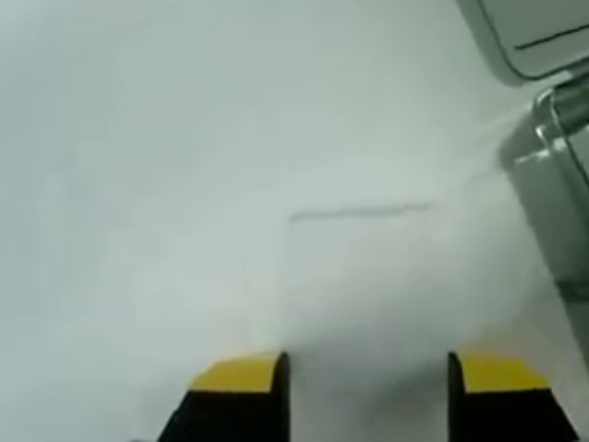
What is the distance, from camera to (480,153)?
12.9 cm

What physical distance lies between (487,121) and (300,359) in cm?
11.0

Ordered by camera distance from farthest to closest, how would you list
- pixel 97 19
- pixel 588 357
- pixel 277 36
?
pixel 97 19, pixel 277 36, pixel 588 357

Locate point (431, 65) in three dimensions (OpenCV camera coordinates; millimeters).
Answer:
(51, -59, 136)

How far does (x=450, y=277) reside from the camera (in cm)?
12.7

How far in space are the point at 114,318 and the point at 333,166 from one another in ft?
0.351

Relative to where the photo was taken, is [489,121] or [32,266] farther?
[32,266]

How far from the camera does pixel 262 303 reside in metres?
0.137

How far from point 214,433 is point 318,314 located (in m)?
0.067

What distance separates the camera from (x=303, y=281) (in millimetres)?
135

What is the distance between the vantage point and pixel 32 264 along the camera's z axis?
0.158 m

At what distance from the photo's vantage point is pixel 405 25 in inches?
5.48

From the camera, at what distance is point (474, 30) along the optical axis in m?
0.134

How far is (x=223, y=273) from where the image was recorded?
0.141 metres

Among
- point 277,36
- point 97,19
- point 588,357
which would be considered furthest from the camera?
point 97,19

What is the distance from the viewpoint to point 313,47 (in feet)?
0.474

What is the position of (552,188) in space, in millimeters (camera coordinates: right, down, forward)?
(92, -10, 120)

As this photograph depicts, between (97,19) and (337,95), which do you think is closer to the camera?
(337,95)

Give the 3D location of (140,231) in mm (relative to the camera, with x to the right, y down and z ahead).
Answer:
(-61, 5, 149)

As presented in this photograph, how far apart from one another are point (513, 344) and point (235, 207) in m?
0.112

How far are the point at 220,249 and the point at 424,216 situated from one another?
73 millimetres

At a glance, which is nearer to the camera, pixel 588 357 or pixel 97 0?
pixel 588 357

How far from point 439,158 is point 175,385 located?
131 millimetres
